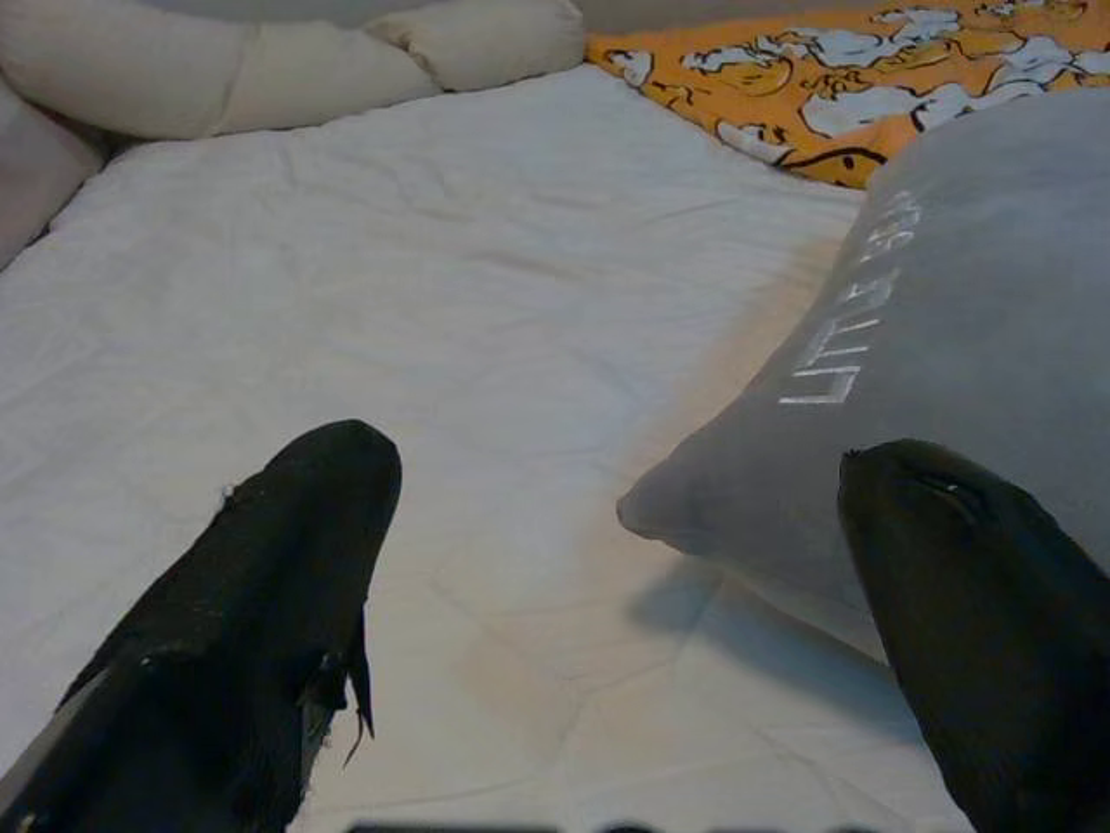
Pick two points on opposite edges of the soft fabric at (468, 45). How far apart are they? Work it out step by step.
Physical span ≈ 25.6 cm
Endpoints: (398, 45), (583, 45)
Span in the image = 583 − 398 = 185 px
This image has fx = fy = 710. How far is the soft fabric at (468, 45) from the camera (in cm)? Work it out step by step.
Distance = focal length × physical span / span in the image = 710 × 25.6 / 185 = 98.2 cm
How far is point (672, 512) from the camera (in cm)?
23.7
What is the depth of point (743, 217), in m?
0.588
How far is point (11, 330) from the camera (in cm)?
53.7
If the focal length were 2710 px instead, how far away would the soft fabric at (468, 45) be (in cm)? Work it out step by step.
Distance = focal length × physical span / span in the image = 2710 × 25.6 / 185 = 375.0 cm
